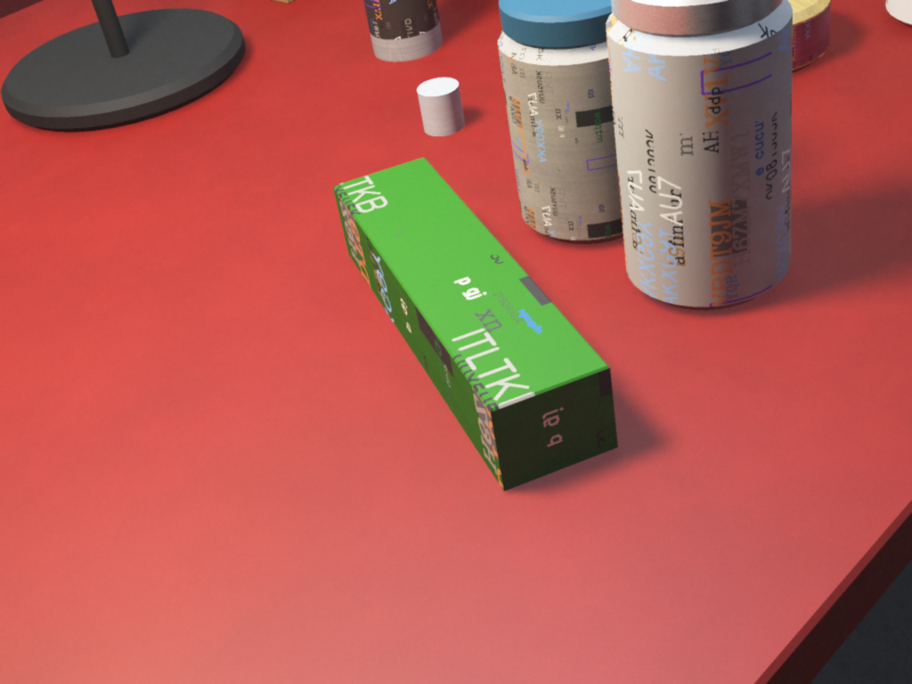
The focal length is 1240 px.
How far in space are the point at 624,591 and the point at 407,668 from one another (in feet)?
0.249

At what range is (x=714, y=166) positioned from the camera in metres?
0.483

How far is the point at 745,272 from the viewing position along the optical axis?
20.23 inches

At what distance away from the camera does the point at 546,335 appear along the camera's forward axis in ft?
1.530

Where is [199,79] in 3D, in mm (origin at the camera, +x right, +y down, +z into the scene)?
(-163, -166, 787)

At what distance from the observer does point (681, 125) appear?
475 mm

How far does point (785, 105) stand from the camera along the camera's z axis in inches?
19.14

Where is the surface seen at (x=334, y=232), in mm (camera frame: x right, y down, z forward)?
(-62, -56, 633)

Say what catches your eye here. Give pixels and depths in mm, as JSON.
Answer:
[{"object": "box", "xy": [478, 325], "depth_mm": 478}, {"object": "jar", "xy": [561, 117], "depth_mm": 544}]

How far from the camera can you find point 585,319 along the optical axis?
0.539 m

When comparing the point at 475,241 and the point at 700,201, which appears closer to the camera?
the point at 700,201

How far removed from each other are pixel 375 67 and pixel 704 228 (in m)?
0.357

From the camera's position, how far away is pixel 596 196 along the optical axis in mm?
565

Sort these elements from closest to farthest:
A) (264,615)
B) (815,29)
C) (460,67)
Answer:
(264,615) → (815,29) → (460,67)

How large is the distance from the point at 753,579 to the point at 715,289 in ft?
0.487

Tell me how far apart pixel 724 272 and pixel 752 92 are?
3.10 inches

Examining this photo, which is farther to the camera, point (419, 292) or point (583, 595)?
point (419, 292)

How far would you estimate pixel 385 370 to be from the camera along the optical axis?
1.743 feet
